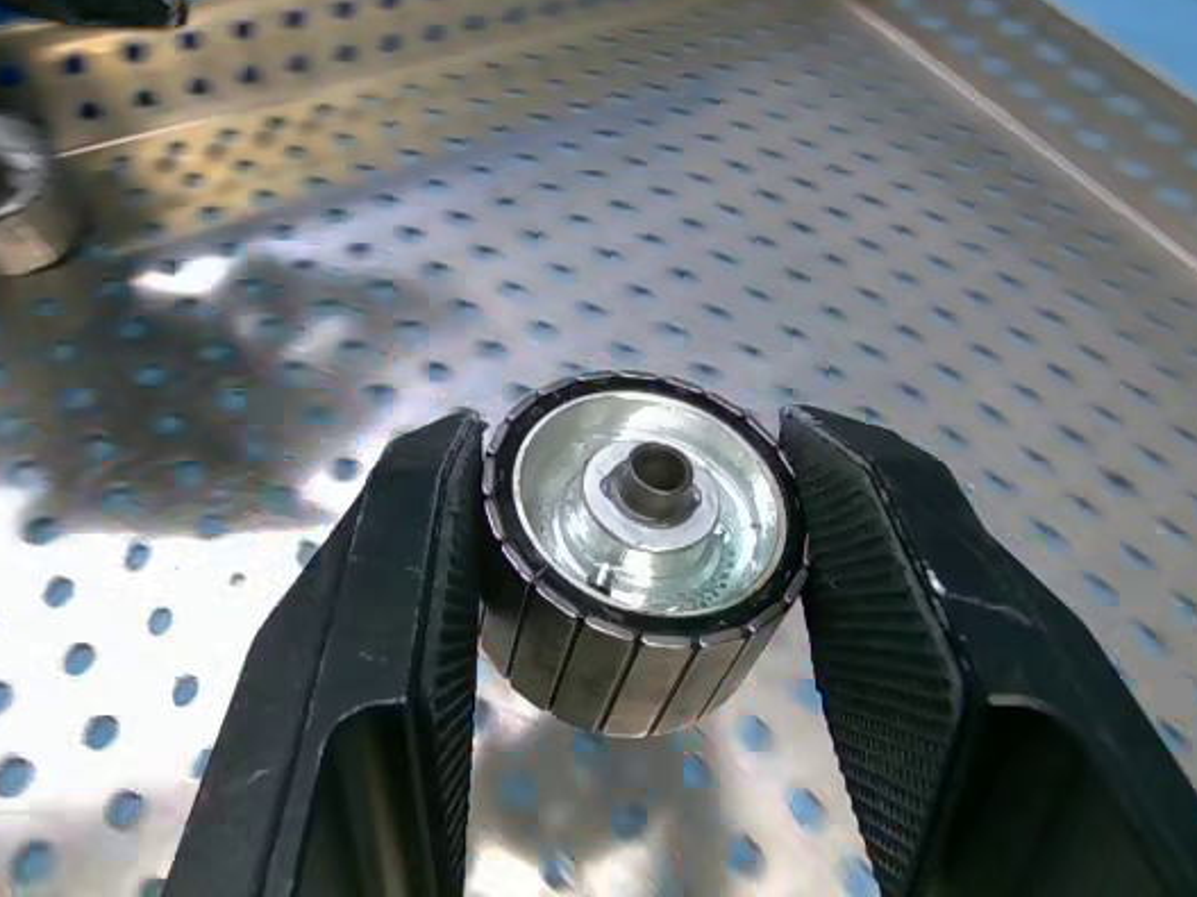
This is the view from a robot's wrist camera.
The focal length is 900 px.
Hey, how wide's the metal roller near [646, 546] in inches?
1.2
